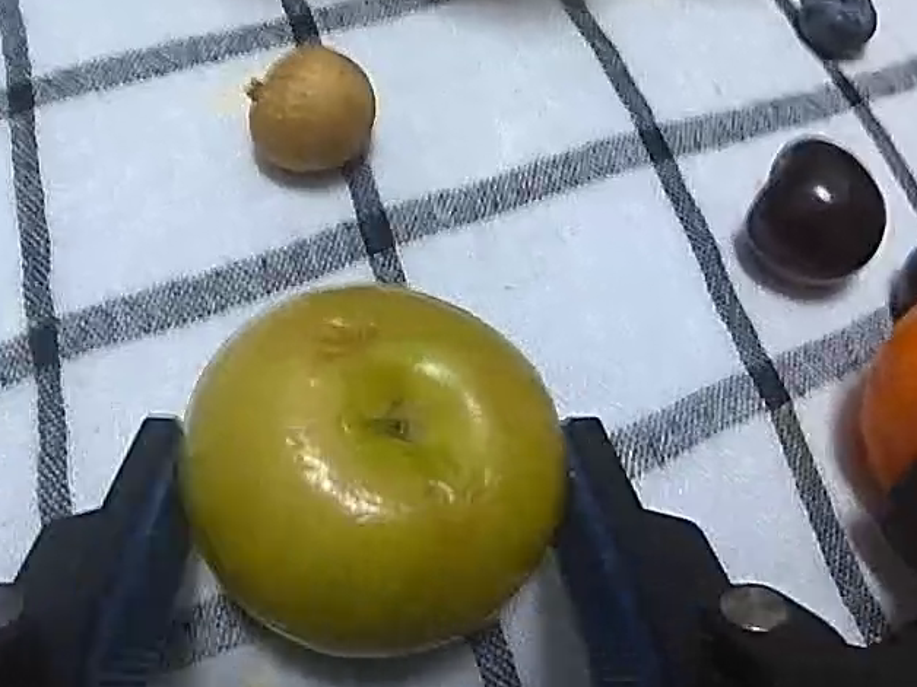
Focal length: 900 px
A laser rangefinder at the camera fires one pulse that strikes both the small brown fruit at (310, 105) and the green apple. Does the reflection off the small brown fruit at (310, 105) come back earlier? Answer in JSON.
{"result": "no"}
If a second camera were placed far out along the first camera's view direction, facing back at it, which object would it see as closer, the small brown fruit at (310, 105) or the green apple? Answer in JSON.
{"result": "the small brown fruit"}
If an object sitting exactly at the photo's centre swapped places with the small brown fruit at (310, 105), which way would that object move, right or left? Answer in JSON.
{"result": "left"}
